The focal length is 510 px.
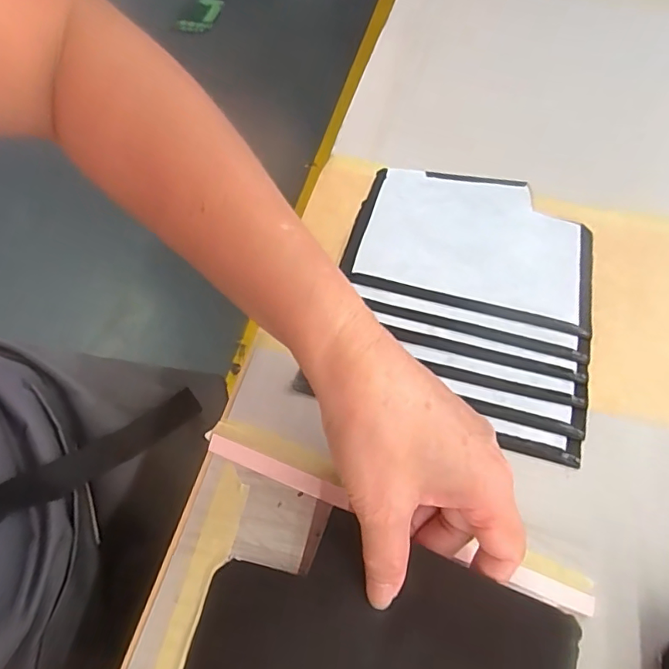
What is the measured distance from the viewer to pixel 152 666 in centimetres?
24.2

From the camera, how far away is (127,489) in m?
0.384

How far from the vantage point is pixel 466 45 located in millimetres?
703

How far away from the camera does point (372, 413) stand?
200 mm

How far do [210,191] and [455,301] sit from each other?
7.42 inches

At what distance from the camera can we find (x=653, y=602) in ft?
0.849

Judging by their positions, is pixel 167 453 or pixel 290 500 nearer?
pixel 290 500

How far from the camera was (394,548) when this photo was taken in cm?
22.4

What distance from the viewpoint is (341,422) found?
0.206m

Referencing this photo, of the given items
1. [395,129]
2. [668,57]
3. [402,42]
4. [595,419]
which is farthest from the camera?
[395,129]

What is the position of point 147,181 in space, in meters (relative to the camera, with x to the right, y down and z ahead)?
(-0.089, -0.073, 0.245)

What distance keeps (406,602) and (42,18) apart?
313 millimetres

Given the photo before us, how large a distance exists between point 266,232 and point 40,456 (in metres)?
0.230

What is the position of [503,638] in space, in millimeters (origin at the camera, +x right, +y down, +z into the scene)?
(76, 136, 231)

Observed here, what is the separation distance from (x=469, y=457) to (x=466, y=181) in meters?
0.273

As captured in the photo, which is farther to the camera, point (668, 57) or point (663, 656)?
point (668, 57)

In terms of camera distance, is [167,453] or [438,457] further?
[167,453]

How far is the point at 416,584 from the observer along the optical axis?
0.246m

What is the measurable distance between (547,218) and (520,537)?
0.842 feet

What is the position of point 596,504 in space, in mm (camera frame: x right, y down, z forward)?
(146, 94, 285)

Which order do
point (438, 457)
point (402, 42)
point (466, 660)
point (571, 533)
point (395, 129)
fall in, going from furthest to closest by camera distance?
point (395, 129)
point (402, 42)
point (571, 533)
point (466, 660)
point (438, 457)

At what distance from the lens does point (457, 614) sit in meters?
0.238

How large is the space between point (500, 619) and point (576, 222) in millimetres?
288
